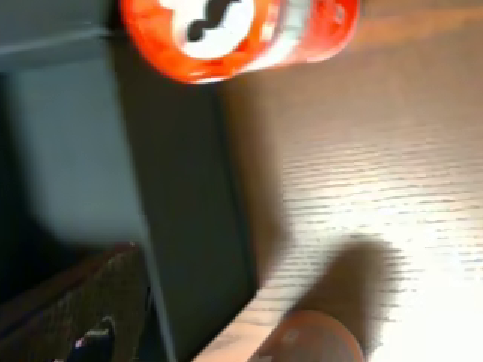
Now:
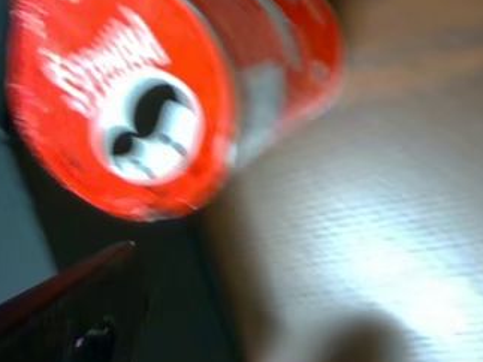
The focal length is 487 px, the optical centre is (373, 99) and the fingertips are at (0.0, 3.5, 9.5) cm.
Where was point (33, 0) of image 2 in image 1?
out of view
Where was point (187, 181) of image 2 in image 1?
[236, 56]
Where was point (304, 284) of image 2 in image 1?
[310, 205]
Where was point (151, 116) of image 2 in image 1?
[219, 14]
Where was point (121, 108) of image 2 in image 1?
[199, 5]
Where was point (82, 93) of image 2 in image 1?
out of view
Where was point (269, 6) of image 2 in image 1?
out of view
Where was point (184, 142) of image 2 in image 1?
[239, 30]
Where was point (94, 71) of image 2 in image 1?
out of view
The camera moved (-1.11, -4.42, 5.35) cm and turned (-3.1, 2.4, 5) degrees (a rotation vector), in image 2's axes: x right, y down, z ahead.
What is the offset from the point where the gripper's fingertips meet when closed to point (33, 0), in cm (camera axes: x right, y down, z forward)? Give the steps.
Same point in image 1: out of view, so can't triangulate
Depth by eye ≈ 13.2 cm
Right of the camera = (x - centre x) · depth / focal length = (33 - 373) · 13.2 / 487 = -9.2 cm
Down from the camera = (y - centre y) · depth / focal length = (0 - 99) · 13.2 / 487 = -2.7 cm
From the fingertips = (right, down, depth) - fingertips = (-9.2, -2.7, 13.2) - (0.0, 3.5, 9.5) = (-9.2, -6.2, 3.7) cm
Between the fingers? no
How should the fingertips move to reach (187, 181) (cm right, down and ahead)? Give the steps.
Same point in image 1: (236, 56)
Lens distortion: small
Corrected for the turn = (236, 56) rotated by (3.1, -2.4, -5) degrees = (208, 42)
Disparity in y = 42 - 181 = -139 px
Pixels from centre = 42 - 99 = -57 px
Depth = (focal length · move down - pixels from centre · move ahead) / disparity = (487 · (-4.42) - (-57) · 5.35) / (-139) = (-2152.54 - (-304.95)) / (-139) = -1847.59 / (-139) = 13.3 cm
Right of the camera = (x - centre x) · depth / focal length = (187 - 373) · 13.3 / 487 = -5.1 cm
Down from the camera = (y - centre y) · depth / focal length = (181 - 99) · 13.3 / 487 = 2.2 cm
From the fingertips = (right, down, depth) - fingertips = (-5.1, 2.2, 13.3) - (0.0, 3.5, 9.5) = (-5.1, -1.3, 3.8) cm
Between the fingers? no
